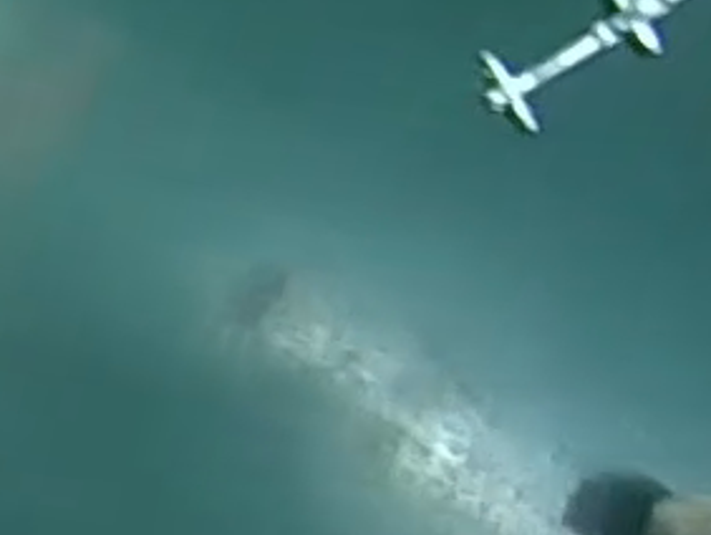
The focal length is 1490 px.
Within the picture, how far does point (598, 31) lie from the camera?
0.331 meters

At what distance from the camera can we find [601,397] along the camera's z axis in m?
0.341

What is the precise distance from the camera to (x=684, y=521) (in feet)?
0.948

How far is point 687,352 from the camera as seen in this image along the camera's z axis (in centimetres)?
33.5

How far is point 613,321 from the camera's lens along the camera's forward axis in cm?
34.2
